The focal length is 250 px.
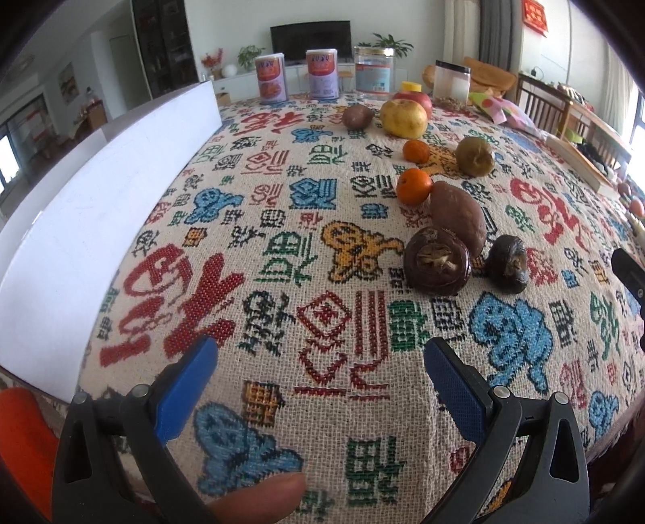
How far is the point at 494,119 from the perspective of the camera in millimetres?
358

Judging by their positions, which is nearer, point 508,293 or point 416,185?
point 508,293

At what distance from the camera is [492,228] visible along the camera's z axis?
6.97 inches

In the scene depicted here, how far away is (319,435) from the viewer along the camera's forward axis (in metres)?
0.10

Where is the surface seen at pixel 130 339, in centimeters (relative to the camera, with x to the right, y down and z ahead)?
(-13.4, 5.2, 13.4)

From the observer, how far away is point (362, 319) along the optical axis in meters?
0.14

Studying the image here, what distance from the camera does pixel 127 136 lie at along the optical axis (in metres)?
0.17

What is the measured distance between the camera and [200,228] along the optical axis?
7.84 inches

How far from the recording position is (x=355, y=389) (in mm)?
113

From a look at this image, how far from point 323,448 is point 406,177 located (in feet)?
0.64

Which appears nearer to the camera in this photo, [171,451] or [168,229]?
[171,451]

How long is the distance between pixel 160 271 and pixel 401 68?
294.1cm

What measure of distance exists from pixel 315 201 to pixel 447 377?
0.560 ft

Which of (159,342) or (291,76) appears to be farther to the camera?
(291,76)

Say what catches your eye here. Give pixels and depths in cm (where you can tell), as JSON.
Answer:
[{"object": "dark brown round fruit", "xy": [437, 258], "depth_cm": 12.8}, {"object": "long white cardboard box wall", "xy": [100, 201]}, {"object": "patterned woven tablecloth", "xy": [282, 250], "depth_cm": 17.5}, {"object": "desk", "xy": [306, 250], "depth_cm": 17.4}]

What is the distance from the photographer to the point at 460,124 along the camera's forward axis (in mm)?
352

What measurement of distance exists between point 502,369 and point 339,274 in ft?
0.40

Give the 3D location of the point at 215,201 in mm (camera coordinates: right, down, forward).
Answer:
(-102, -64, 223)
